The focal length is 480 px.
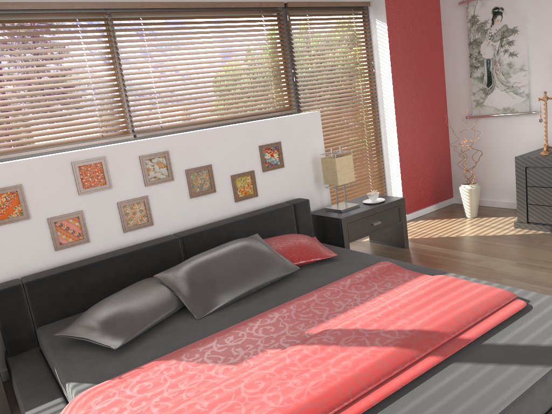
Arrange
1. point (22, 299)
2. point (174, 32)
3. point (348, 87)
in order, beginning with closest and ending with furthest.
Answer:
1. point (22, 299)
2. point (174, 32)
3. point (348, 87)

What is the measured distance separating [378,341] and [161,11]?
2.71 meters

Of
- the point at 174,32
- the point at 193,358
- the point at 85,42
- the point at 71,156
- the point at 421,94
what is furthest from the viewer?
the point at 421,94

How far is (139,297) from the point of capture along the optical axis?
245 centimetres

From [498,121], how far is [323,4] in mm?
1995

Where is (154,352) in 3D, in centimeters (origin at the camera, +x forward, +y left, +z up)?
(212, 54, -65)

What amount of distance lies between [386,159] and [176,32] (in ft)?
7.73

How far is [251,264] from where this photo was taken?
2.67 m

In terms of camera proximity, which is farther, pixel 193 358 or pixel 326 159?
pixel 326 159

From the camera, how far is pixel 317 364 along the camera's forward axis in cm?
174

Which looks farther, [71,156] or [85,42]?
[85,42]

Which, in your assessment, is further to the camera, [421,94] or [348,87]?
[421,94]

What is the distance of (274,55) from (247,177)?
1.11 metres

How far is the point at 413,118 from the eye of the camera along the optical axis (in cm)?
467

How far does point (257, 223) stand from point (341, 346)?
5.42ft

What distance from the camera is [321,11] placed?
4.12 m

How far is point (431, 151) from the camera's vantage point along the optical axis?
488 cm

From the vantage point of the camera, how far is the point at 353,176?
373cm

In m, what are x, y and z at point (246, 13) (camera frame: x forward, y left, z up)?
(3.76, 0.24, 1.52)

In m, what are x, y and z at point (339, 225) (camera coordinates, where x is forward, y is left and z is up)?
(3.53, -0.47, -0.13)

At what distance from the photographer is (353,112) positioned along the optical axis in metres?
4.46

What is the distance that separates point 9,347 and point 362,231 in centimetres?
242

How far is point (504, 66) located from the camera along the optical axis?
4.36 meters
